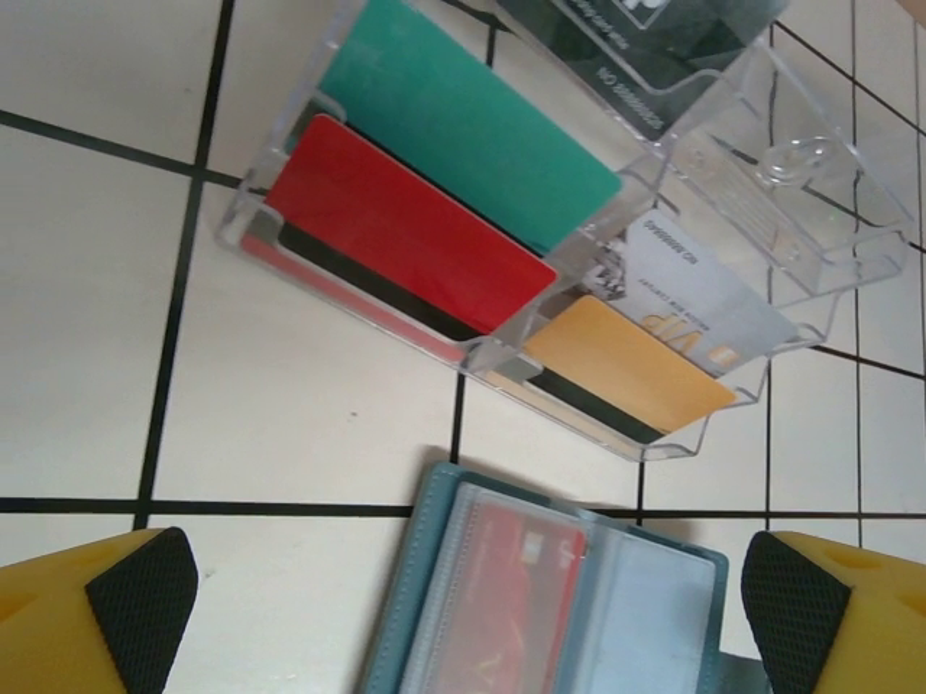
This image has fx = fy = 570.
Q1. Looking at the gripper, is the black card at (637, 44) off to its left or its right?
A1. Right

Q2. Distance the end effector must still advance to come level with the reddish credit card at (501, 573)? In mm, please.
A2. 77 millimetres

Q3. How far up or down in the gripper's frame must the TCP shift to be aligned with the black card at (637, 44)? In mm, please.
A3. Up: 79 millimetres

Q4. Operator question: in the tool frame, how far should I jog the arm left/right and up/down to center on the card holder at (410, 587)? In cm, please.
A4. Left: 1.9 centimetres, down: 8.3 centimetres

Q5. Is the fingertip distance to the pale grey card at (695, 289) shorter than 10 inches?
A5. Yes

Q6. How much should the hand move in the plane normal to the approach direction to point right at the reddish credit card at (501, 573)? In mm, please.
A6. Right: 13 millimetres, down: 88 millimetres

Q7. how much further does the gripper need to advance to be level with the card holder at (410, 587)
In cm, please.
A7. 6.7 centimetres

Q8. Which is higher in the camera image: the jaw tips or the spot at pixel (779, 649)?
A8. The jaw tips

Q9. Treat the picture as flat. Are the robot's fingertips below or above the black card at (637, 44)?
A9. Below

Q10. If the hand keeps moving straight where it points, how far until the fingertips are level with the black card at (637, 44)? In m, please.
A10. 0.112 metres

